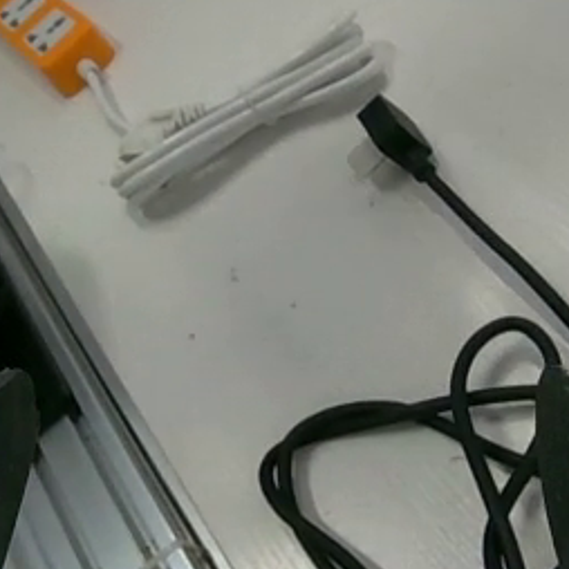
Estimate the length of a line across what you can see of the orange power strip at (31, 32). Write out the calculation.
Actual size: about 4.8 cm
Edge pixels: (15, 50), (61, 1)
Size in the image = sqrt((61 - 15)^2 + (50 - 1)^2) = 67 px
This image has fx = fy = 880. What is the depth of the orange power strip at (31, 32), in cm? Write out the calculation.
Distance = focal length * actual size / size in the image = 880 * 4.8 / 67 = 63.0 cm
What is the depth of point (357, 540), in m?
0.381
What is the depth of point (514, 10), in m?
0.497
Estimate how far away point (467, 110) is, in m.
0.475
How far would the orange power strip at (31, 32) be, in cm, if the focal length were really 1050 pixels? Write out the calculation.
Distance = focal length * actual size / size in the image = 1050 * 4.8 / 67 = 75.2 cm
